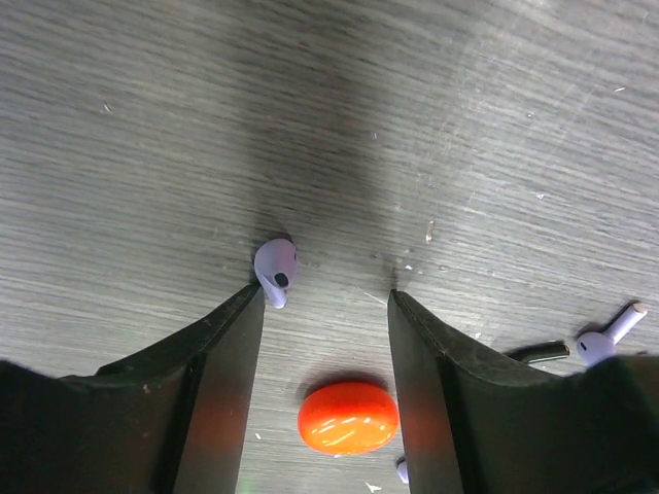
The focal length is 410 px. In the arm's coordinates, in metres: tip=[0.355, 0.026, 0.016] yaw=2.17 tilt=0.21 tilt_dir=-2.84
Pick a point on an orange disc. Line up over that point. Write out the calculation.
Orange disc: pixel (346, 417)
Spot straight below the gripper: (323, 291)
Offset right in the image ≈ 0.009 m
Offset up in the image ≈ -0.064 m
Image right, in the arm's axes = (cos(yaw), sin(yaw)) = (cos(2.17), sin(2.17)) = (-0.564, 0.826)
Image up, in the arm's axes = (-sin(yaw), cos(yaw)) = (-0.826, -0.564)
Move = offset right * image right + offset up * image up = 0.009 * (-0.564, 0.826) + (-0.064) * (-0.826, -0.564) = (0.048, 0.044) m
Goal = tip + move = (0.355, 0.026) + (0.048, 0.044) = (0.403, 0.070) m
Length of the move = sqrt(0.048^2 + 0.044^2) = 0.065 m
Lined up before moving (within 0.02 m)? 0.065 >= 0.02, so no
